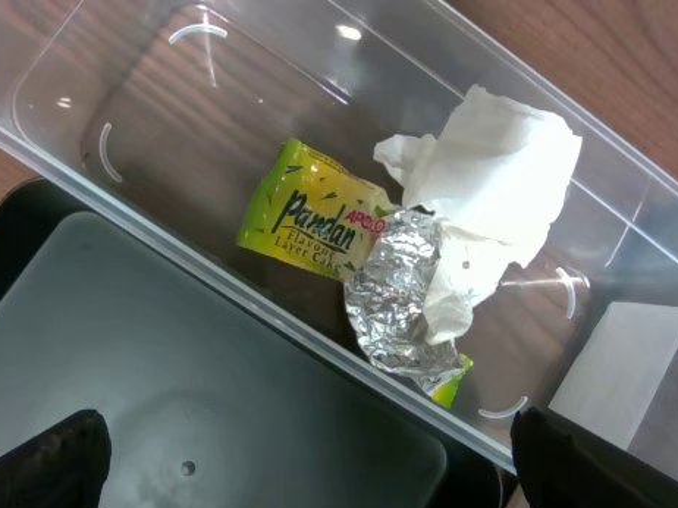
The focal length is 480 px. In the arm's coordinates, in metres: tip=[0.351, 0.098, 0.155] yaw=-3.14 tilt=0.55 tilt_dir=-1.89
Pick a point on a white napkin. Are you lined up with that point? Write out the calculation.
White napkin: at (487, 173)
Spot straight below the gripper: (253, 347)
Error right in the image ≈ 0.093 m
Error up in the image ≈ 0.080 m
Image right, in the arm's axes = (cos(yaw), sin(yaw)) = (cos(-3.14), sin(-3.14)) = (-1.000, -0.002)
Image up, in the arm's axes = (-sin(yaw), cos(yaw)) = (0.002, -1.000)
Move = error right × image right + error up × image up = 0.093 × (-1.000, -0.002) + 0.080 × (0.002, -1.000) = (-0.093, -0.080) m
Target = tip + move = (0.351, 0.098) + (-0.093, -0.080) = (0.258, 0.018) m
Length of the move = √((-0.093)² + (-0.080)²) = 0.123 m
Lined up (within 0.02 m)? 0.123 ≥ 0.02, so no
